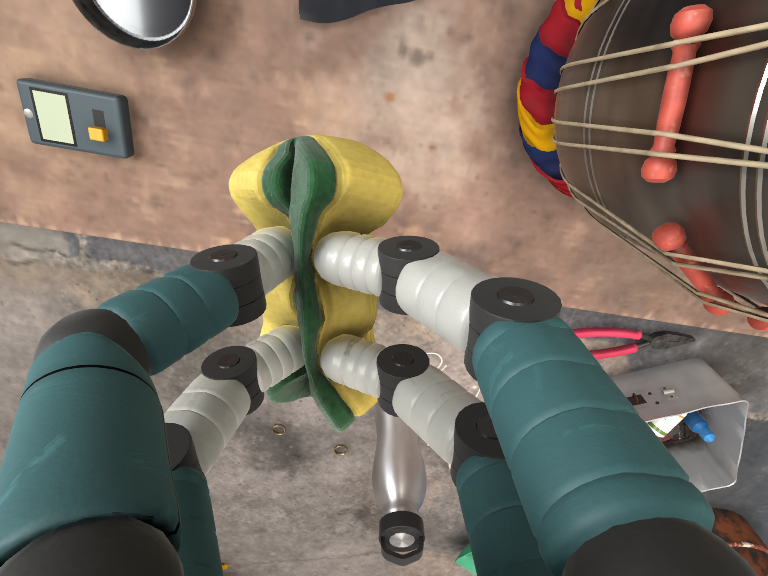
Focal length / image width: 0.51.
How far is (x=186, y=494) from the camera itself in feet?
0.282

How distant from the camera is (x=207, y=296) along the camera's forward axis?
0.298ft

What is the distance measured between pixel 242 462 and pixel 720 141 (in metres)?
0.868

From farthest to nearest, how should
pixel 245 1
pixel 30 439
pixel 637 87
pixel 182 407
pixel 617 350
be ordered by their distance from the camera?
pixel 617 350
pixel 245 1
pixel 637 87
pixel 182 407
pixel 30 439

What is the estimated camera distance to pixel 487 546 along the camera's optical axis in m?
0.078

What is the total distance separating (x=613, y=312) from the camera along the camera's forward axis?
2.058 feet

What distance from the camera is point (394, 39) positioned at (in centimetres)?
44.6

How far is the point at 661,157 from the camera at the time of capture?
223 mm

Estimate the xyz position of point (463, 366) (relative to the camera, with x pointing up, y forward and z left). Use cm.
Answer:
(-13.3, 69.2, -13.5)

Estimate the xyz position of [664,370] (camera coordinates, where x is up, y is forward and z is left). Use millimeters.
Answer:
(-138, 681, -469)

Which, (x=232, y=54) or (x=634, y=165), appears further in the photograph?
(x=232, y=54)

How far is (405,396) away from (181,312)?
62 mm

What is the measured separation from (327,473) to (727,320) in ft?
2.480

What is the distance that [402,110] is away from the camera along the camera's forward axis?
1.582 feet

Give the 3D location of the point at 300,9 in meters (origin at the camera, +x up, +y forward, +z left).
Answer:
(0.292, 0.426, 0.087)

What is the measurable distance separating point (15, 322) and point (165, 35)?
0.522 metres

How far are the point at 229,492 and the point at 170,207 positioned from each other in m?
0.629

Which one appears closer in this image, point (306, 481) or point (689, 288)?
point (689, 288)

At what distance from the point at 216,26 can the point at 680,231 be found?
18.80 inches

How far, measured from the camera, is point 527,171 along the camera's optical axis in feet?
1.703

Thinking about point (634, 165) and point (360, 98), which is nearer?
point (634, 165)

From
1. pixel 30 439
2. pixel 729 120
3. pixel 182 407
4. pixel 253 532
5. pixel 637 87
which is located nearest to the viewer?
pixel 30 439

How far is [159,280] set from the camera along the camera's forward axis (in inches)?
3.55
